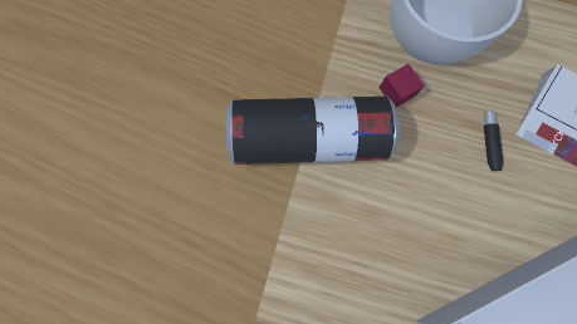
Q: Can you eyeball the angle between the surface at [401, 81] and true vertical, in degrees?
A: 90°
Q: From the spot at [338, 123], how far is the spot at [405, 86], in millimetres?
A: 83 mm
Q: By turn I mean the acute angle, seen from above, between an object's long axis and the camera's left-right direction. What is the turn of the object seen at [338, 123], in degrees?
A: 2°
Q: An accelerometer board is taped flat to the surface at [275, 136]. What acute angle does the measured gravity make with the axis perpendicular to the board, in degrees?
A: 27°
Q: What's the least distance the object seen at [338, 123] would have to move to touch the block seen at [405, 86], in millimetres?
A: 14 mm
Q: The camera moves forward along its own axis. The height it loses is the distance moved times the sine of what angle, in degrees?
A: 76°
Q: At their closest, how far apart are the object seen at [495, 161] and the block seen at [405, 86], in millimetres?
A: 62 mm
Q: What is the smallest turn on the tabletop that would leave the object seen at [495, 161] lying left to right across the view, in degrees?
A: 88°
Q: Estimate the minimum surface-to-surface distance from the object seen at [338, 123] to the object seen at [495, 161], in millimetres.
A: 90 mm
